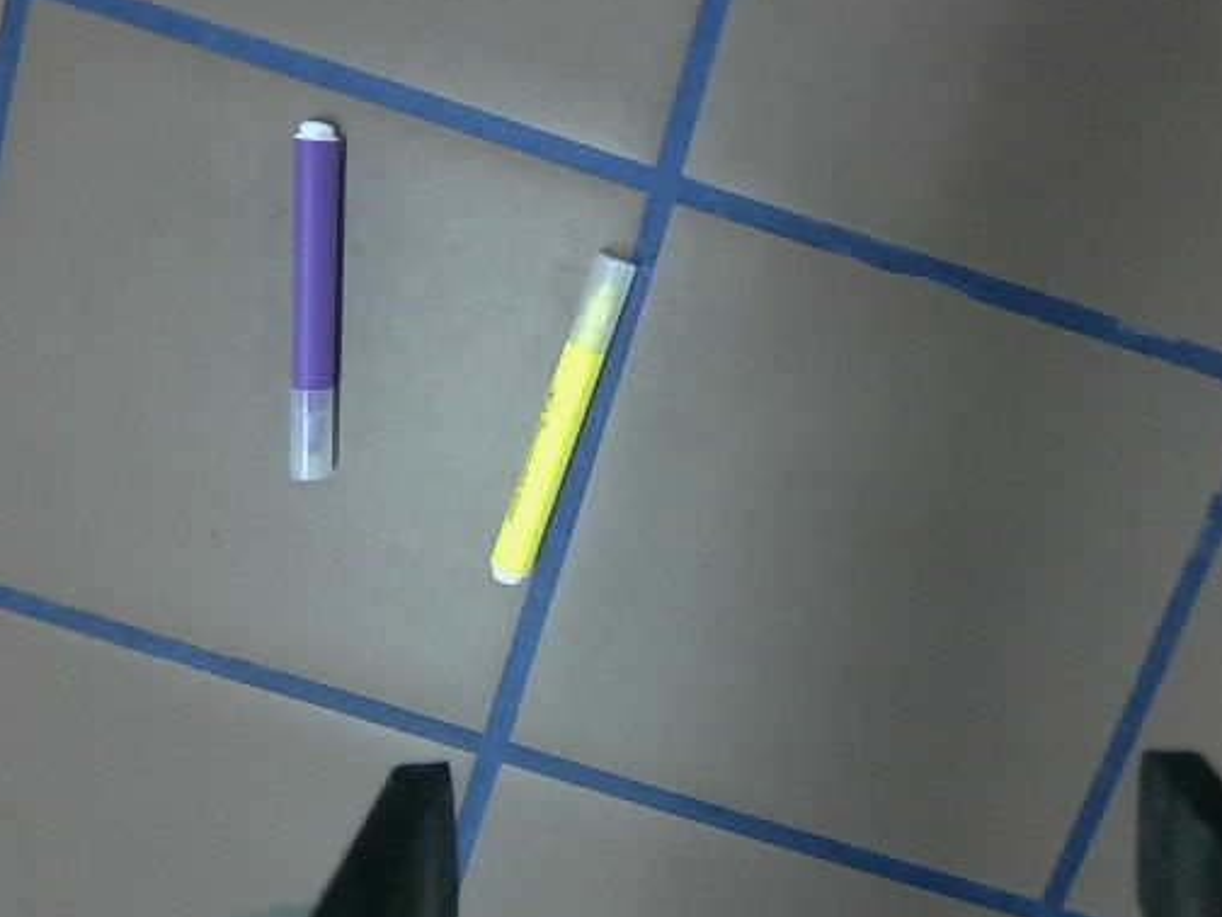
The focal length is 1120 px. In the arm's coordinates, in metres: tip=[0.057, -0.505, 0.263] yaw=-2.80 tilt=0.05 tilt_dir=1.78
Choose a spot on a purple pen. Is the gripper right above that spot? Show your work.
Purple pen: pixel (316, 149)
Where the gripper would land: (744, 409)
Gap right in the picture ≈ -0.152 m
Gap up in the picture ≈ 0.100 m
Picture right, in the arm's axes = (cos(yaw), sin(yaw)) = (cos(-2.80), sin(-2.80)) = (-0.942, -0.335)
Picture up, in the arm's axes = (-sin(yaw), cos(yaw)) = (0.335, -0.942)
Move = gap right · picture right + gap up · picture up = -0.152 · (-0.942, -0.335) + 0.100 · (0.335, -0.942) = (0.177, -0.043) m
Goal = tip + move = (0.057, -0.505) + (0.177, -0.043) = (0.234, -0.548) m
Length of the move = √(0.177² + (-0.043)²) = 0.182 m
Lined up (within 0.02 m)? 0.182 ≥ 0.02, so no
